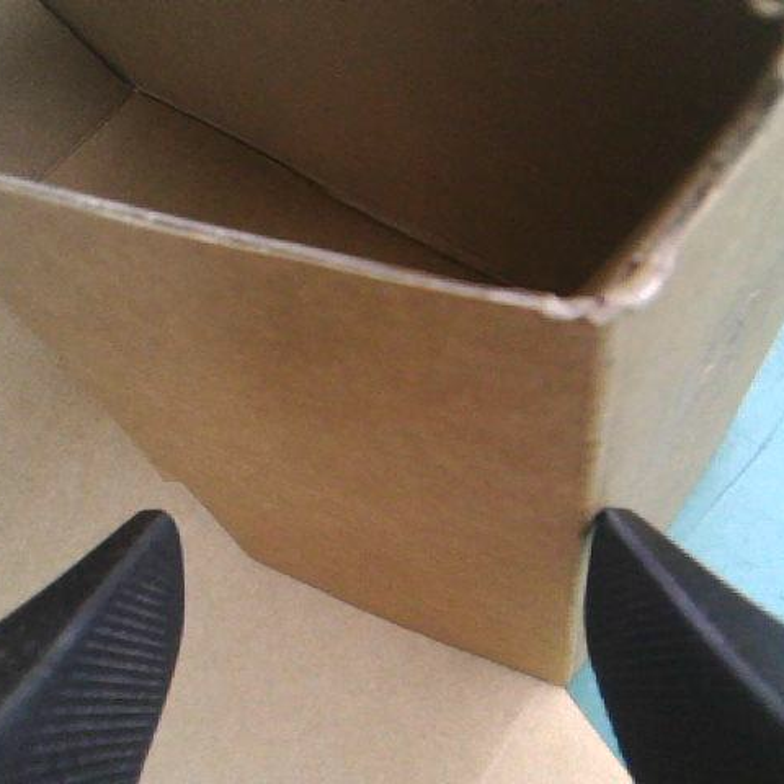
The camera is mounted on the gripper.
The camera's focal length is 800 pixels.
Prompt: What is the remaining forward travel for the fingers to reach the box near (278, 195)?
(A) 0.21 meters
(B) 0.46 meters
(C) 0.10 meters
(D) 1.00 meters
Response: (A) 0.21 meters

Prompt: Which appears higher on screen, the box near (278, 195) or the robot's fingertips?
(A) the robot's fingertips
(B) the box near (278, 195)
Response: (B) the box near (278, 195)

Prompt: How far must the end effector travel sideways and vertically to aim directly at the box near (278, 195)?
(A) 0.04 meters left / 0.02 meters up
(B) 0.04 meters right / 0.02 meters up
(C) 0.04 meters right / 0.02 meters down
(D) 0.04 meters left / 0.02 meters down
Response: (A) 0.04 meters left / 0.02 meters up

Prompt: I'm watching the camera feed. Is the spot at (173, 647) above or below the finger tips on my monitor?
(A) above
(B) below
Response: (B) below

